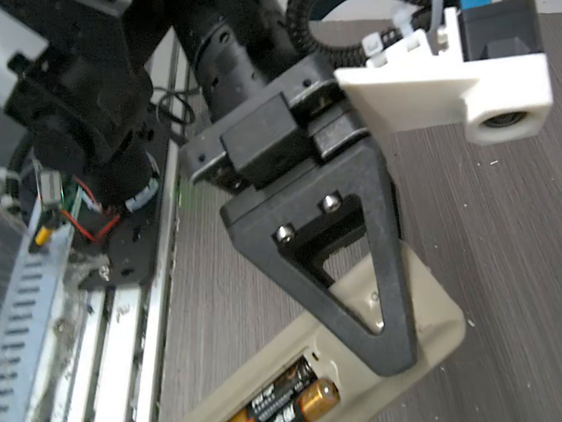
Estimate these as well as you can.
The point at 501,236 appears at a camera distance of 36 cm.
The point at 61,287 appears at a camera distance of 37 cm.
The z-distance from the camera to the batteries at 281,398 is 16 cm.
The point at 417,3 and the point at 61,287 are 35 cm apart.
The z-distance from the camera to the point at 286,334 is 17 cm.
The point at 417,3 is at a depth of 17 cm.
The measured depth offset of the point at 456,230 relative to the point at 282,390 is 21 cm.
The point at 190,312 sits 35 cm from the camera.
